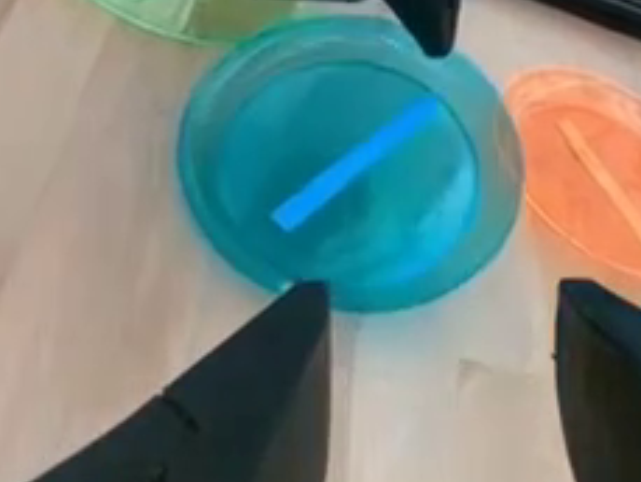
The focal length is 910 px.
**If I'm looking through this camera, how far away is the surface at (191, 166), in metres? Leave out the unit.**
0.384

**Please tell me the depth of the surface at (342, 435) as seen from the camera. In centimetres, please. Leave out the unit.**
35.4

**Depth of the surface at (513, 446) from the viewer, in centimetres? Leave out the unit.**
37.9

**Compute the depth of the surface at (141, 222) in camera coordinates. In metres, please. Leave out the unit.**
0.381

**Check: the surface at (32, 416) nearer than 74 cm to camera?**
yes

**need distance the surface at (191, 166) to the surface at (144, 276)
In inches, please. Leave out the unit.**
2.0

